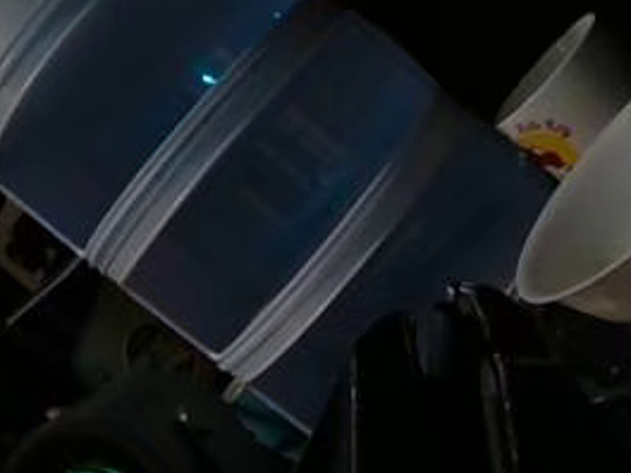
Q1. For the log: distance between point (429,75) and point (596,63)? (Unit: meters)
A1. 0.137 meters

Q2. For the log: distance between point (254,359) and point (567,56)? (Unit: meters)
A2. 0.268 meters

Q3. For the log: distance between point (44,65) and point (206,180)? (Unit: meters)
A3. 0.118 meters

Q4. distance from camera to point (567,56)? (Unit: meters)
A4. 0.535 meters

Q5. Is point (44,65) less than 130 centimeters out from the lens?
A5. yes

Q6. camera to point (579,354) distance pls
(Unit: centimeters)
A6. 44.4 centimeters

